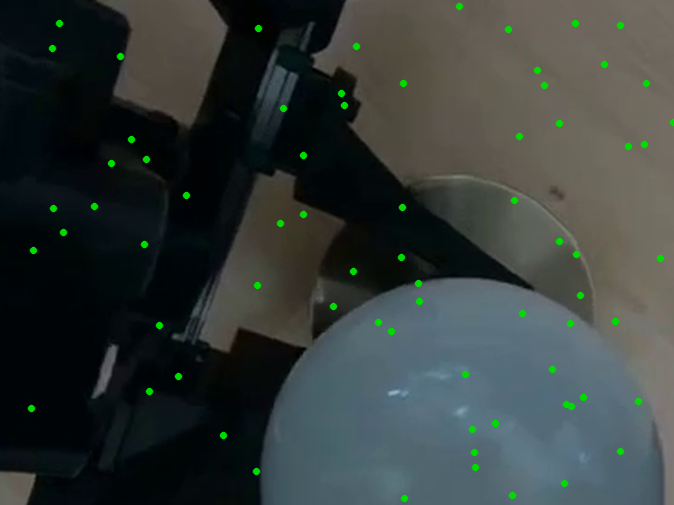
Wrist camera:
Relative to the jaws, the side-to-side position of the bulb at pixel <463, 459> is 0.5 centimetres to the left.
